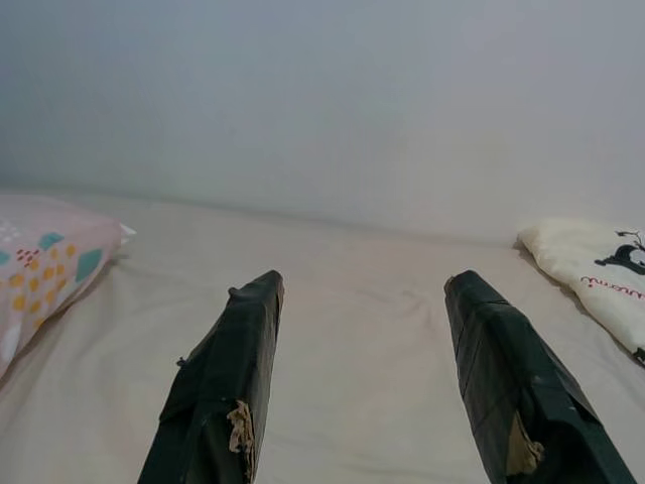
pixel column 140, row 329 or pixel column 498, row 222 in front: Pixel column 140, row 329.
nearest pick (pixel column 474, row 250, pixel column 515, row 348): Pixel column 515, row 348.
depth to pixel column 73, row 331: 518 millimetres.
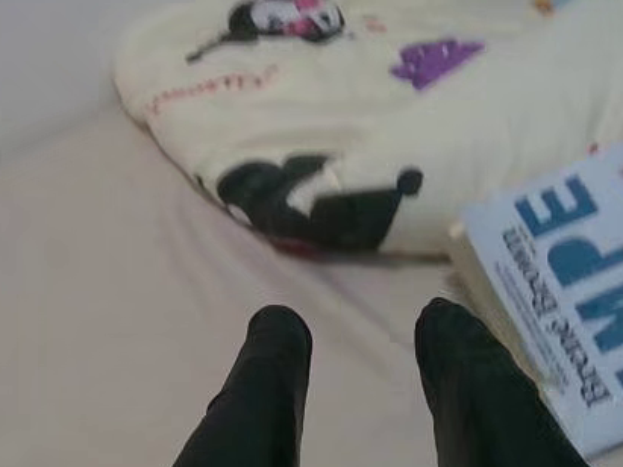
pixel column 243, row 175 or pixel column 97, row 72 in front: Pixel column 243, row 175.
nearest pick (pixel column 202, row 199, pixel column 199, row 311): Pixel column 199, row 311.
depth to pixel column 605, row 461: 279 millimetres.
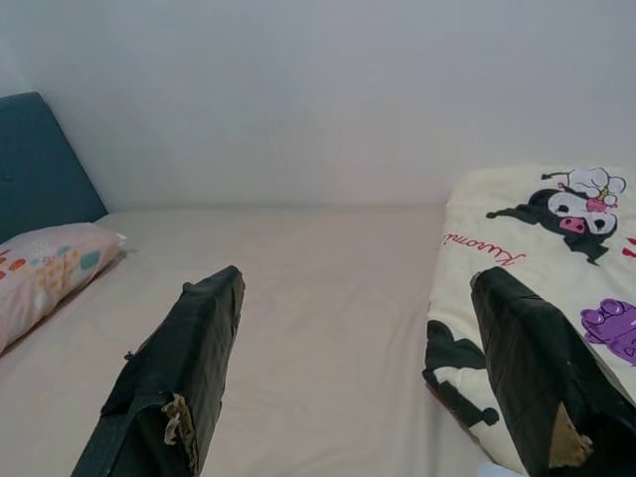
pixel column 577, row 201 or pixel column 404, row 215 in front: Pixel column 577, row 201.
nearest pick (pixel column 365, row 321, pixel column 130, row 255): Pixel column 365, row 321.
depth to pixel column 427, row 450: 468 millimetres.
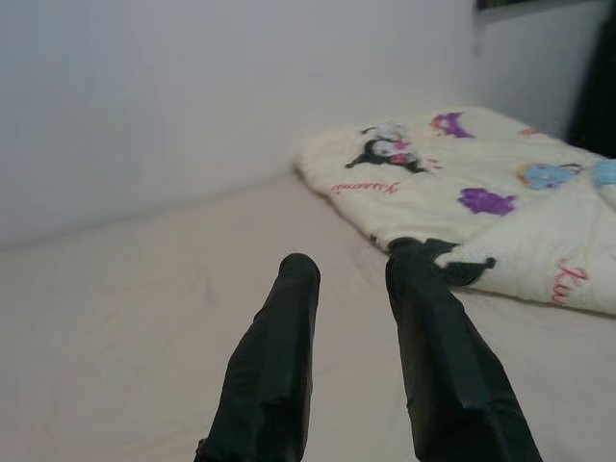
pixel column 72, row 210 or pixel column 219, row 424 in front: Pixel column 219, row 424.
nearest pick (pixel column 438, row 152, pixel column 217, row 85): Pixel column 217, row 85.
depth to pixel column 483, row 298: 637 millimetres.
